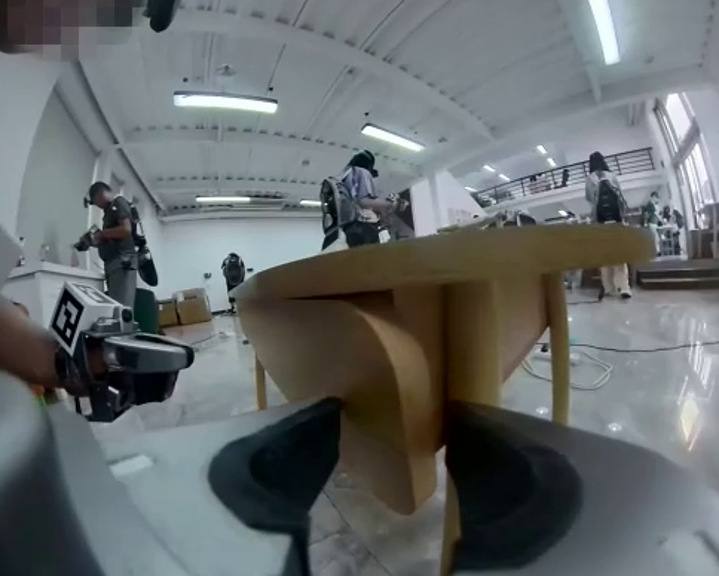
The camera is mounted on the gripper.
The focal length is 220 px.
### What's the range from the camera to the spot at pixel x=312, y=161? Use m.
4.188 m.

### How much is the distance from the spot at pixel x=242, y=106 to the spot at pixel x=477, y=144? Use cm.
386.3 cm.

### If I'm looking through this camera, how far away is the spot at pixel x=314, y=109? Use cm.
272.4 cm.

